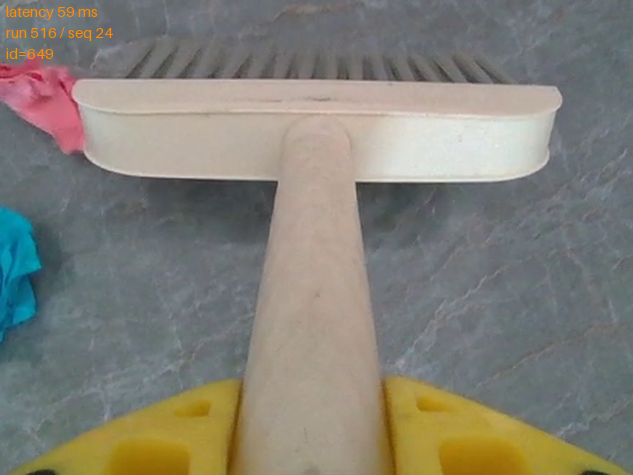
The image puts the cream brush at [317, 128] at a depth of 161 mm.
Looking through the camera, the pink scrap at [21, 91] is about 212 mm away.
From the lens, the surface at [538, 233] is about 244 mm away.
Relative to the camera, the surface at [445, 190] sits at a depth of 244 mm.
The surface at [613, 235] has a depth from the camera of 248 mm.
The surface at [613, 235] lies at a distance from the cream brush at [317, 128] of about 159 mm.
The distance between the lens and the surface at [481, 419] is 79 mm.
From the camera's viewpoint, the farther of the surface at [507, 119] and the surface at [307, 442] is the surface at [507, 119].
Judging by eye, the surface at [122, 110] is 168 mm from the camera.
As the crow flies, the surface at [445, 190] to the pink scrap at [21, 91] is 176 mm.
